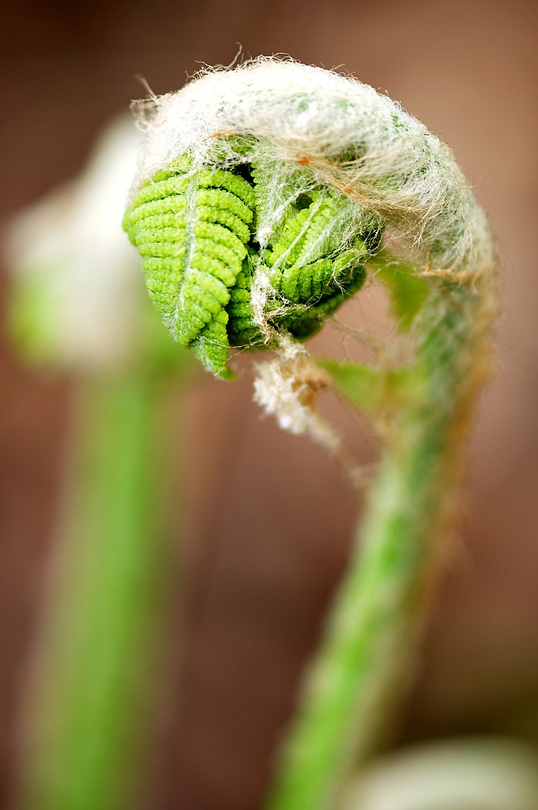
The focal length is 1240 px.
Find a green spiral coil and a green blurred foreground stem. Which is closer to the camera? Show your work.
Green spiral coil: pixel (231, 258), depth ~ 10.0 cm
Green blurred foreground stem: pixel (389, 553), depth ~ 14.0 cm
Depths: 10.0 < 14.0
Answer: green spiral coil
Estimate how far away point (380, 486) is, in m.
0.143
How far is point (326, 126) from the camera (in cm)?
9.8
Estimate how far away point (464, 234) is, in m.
0.109
